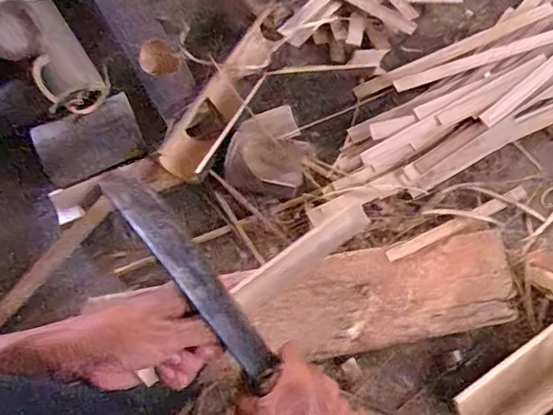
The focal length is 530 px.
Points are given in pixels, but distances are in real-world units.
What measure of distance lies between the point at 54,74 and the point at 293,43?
13.40 inches

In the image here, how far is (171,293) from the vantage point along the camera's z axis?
1.421 feet

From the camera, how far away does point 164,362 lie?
42.7 centimetres

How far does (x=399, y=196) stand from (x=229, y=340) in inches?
14.50

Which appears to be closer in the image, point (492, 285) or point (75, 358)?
point (75, 358)

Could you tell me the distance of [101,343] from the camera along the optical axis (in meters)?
0.397

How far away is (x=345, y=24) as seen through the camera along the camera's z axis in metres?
0.800

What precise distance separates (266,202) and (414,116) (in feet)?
0.788

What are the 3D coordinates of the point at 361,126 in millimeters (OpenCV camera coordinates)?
(121, -115, 741)

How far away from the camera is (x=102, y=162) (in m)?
0.729

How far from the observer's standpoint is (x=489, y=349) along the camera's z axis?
65.7 cm

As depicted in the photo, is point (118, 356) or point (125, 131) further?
point (125, 131)

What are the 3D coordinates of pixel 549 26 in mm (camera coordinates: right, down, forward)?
(422, -281, 780)

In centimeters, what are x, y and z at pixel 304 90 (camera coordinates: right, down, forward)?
(4.1, -17.5, 77.9)

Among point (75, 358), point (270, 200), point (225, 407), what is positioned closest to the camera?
point (75, 358)

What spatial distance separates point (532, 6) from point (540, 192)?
0.311m

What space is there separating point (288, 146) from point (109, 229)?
264 millimetres

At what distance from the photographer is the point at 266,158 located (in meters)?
0.741

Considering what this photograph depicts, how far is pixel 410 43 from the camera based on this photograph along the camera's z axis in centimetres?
84.0

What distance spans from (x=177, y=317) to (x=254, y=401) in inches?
3.58

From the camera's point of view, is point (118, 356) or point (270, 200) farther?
point (270, 200)

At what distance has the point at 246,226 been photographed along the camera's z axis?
729 mm

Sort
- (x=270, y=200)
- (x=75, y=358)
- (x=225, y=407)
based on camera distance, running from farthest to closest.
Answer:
(x=270, y=200), (x=225, y=407), (x=75, y=358)
